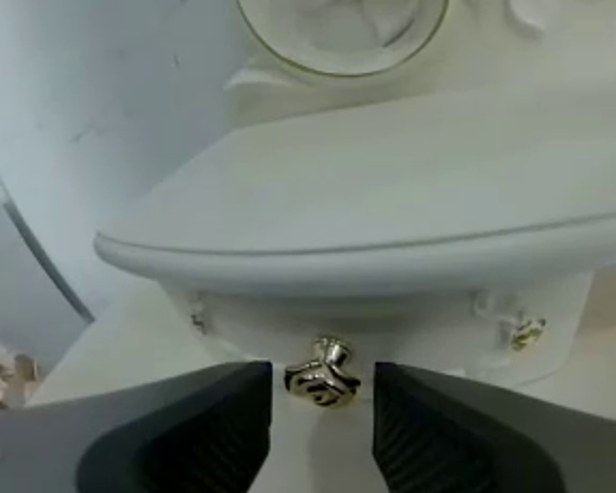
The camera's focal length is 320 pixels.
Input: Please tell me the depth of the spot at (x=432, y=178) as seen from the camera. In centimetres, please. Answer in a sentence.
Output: The estimated depth of the spot at (x=432, y=178) from the camera is 8.9 centimetres.
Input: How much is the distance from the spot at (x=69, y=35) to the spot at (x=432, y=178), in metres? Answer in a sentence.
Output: The straight-line distance between the spot at (x=69, y=35) and the spot at (x=432, y=178) is 0.408 metres.
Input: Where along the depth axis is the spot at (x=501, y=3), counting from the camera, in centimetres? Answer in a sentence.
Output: The spot at (x=501, y=3) has a depth from the camera of 12.1 centimetres.
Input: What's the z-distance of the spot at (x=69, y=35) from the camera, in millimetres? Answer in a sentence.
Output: From the lens, the spot at (x=69, y=35) is about 270 millimetres away.
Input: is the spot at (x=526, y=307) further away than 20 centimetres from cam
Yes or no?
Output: No.
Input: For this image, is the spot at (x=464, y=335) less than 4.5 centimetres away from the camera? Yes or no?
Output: No.
